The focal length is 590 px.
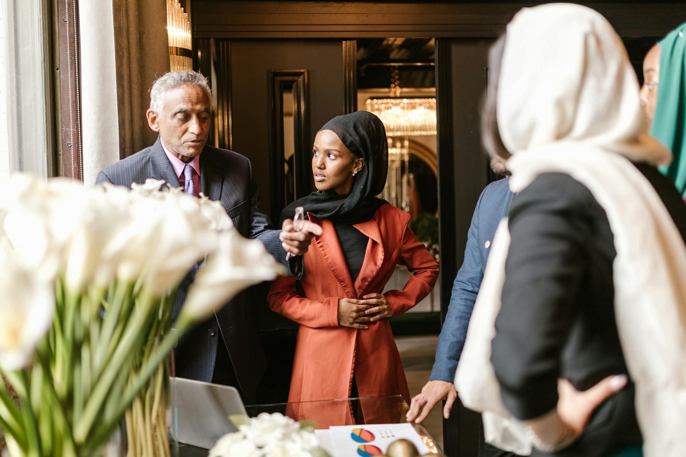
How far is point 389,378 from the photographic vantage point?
2023 millimetres

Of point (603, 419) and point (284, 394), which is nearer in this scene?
point (603, 419)

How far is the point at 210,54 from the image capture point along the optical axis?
10.7 ft

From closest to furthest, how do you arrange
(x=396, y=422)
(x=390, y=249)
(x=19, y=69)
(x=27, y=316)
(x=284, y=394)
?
(x=27, y=316) < (x=396, y=422) < (x=19, y=69) < (x=390, y=249) < (x=284, y=394)

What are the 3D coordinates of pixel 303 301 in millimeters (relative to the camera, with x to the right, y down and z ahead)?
(-134, 249, 1990)

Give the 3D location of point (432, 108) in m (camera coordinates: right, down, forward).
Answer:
(1.21, -1.64, 8.00)

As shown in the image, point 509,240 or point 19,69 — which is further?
point 19,69

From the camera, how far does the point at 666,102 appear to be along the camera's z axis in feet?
4.31

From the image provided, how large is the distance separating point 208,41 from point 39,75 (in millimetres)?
1468

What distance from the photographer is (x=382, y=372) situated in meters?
2.00

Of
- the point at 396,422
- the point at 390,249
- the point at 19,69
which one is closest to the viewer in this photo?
the point at 396,422

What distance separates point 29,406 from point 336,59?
2962 millimetres

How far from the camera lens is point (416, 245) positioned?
2246mm

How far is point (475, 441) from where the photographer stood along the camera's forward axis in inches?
121

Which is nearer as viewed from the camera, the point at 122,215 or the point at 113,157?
the point at 122,215

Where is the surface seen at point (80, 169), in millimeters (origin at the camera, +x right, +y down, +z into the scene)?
(-904, -205, 2021)

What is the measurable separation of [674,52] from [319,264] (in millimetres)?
1215

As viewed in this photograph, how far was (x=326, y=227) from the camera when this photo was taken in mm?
2096

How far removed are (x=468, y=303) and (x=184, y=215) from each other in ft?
4.04

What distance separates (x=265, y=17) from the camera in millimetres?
3295

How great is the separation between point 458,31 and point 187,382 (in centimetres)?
297

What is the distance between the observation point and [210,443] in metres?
1.12

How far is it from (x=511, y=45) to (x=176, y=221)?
57cm
